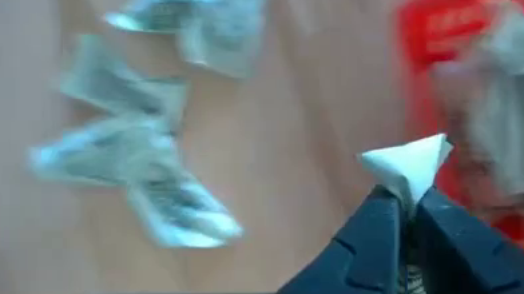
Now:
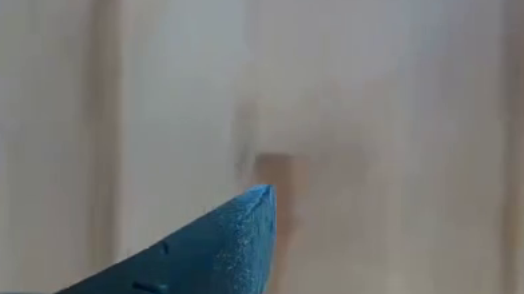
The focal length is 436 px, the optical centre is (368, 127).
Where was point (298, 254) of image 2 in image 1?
out of view
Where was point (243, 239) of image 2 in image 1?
on the gripper
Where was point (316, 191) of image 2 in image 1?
out of view
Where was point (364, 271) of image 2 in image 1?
out of view
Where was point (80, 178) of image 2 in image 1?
out of view
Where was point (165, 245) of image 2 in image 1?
on the gripper
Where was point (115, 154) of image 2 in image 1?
out of view
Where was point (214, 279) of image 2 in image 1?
on the gripper
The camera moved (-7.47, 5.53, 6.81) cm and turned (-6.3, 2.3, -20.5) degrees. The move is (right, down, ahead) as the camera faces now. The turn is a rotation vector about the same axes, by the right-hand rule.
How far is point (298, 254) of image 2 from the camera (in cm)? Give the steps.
Same point in image 1: out of view, so can't triangulate
Depth ≈ 13.9 cm
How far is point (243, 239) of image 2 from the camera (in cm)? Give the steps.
Same point in image 1: it moves with the camera, so can't triangulate
Depth ≈ 8.5 cm
